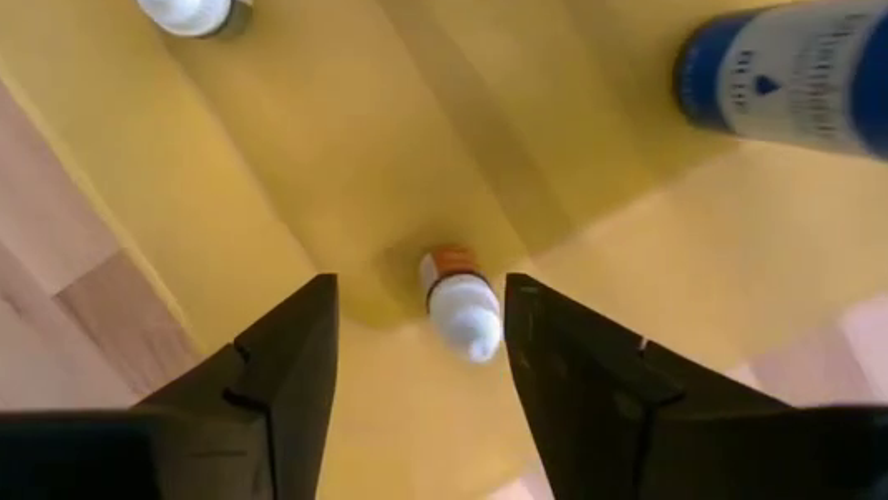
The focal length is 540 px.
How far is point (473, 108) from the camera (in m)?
0.160
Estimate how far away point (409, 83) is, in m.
0.158
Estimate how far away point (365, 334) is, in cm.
17.7
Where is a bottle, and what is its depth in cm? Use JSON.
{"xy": [785, 73], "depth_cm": 11.4}
